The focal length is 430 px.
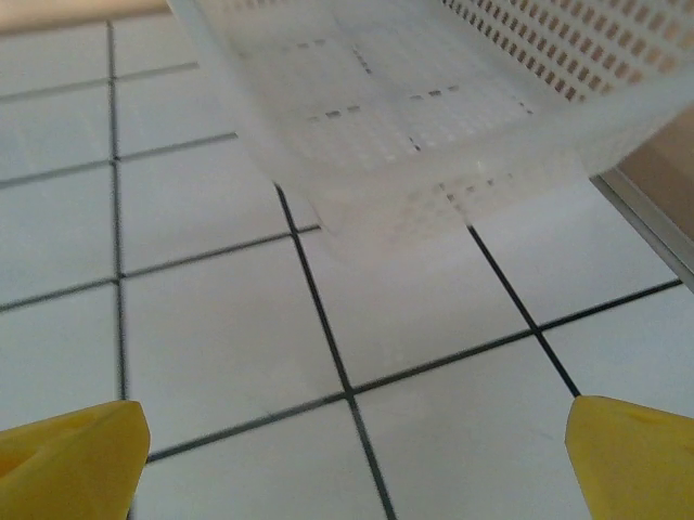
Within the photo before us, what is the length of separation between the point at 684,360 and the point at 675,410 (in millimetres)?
28

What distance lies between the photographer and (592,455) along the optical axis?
3.31 inches

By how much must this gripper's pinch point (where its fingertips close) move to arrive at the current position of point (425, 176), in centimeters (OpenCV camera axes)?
(2.3, -6.2, 4.1)

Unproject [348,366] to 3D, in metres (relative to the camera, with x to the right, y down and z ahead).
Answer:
(0.001, 0.049, 0.205)

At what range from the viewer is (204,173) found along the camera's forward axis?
0.920ft

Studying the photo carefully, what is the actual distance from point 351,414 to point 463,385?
0.05m

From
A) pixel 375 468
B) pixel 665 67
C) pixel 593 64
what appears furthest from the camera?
pixel 593 64

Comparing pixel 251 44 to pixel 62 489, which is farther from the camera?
pixel 251 44

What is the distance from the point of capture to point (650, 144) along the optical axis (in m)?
0.30

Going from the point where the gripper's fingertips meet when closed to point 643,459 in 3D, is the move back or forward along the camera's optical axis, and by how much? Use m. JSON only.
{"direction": "back", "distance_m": 0.023}

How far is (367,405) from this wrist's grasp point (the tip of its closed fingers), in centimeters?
10.6

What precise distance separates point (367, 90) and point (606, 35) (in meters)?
0.16

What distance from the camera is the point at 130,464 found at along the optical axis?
8.8cm

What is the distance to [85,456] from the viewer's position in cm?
7.4

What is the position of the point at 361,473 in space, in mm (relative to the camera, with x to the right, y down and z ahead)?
(6, 87, 178)

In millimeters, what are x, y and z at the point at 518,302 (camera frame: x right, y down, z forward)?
(91, 20, 225)

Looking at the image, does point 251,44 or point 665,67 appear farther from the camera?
point 251,44

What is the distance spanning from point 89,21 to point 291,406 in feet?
1.36

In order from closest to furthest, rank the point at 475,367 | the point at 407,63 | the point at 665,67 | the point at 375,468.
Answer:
the point at 375,468
the point at 475,367
the point at 665,67
the point at 407,63

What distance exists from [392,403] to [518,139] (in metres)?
0.12

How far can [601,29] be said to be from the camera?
0.27m

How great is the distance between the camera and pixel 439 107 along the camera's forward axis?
0.31 metres

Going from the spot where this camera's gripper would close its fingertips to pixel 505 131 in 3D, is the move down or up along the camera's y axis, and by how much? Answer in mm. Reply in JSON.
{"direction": "up", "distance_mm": 81}

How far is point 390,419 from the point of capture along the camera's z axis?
0.19 m

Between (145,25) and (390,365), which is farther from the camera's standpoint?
(145,25)

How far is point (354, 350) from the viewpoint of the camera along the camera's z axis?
0.21 meters

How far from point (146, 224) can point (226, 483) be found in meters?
0.16
